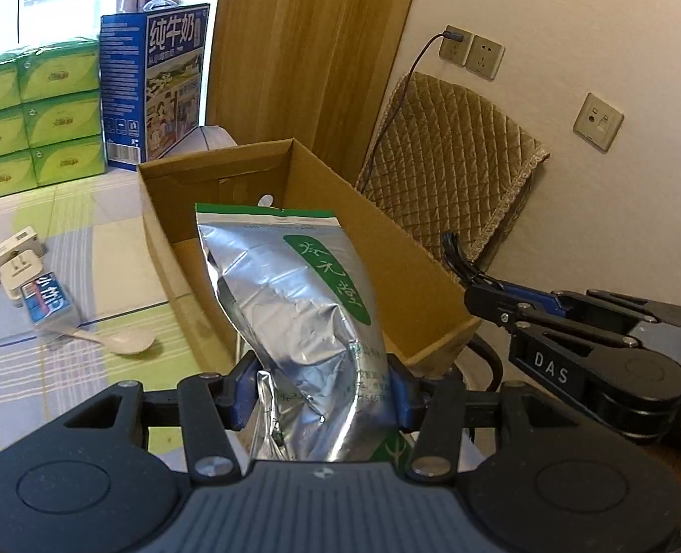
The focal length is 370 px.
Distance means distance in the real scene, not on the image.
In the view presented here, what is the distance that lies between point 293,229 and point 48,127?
53.9 centimetres

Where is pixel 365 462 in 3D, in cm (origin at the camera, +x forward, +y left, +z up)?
(6.3, -0.5, -3.5)

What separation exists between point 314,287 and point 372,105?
0.952 m

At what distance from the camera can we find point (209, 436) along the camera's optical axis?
70 millimetres

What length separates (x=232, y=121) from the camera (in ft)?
2.468

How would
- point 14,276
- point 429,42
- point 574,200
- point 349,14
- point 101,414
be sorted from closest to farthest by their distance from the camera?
point 101,414, point 14,276, point 574,200, point 349,14, point 429,42

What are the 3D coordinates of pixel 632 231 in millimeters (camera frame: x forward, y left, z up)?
(537, -551, 80)

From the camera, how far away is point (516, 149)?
0.635 metres

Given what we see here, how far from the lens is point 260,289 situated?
0.139 meters

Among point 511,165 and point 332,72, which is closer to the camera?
point 511,165

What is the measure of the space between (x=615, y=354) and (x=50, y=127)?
0.684m

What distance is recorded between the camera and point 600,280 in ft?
2.030

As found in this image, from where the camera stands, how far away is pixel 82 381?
0.979 feet

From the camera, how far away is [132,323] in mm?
364

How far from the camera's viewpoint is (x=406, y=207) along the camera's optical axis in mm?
896

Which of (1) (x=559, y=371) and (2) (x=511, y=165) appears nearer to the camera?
(1) (x=559, y=371)

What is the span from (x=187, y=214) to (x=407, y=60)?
73.6cm

